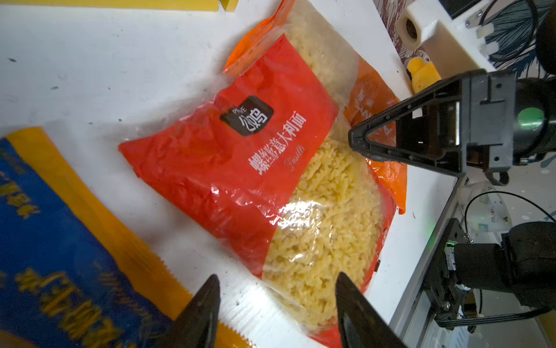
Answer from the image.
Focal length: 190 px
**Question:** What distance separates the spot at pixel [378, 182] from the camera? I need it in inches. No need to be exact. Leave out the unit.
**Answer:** 9

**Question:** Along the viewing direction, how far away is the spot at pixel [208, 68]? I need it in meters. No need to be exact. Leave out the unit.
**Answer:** 0.19

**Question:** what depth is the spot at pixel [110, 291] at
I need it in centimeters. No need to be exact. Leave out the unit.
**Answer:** 9

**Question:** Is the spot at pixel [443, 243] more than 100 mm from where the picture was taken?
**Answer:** Yes

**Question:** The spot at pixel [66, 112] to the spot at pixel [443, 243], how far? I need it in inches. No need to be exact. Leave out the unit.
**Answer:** 19

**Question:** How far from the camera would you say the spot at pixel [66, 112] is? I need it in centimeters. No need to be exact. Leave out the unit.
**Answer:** 12

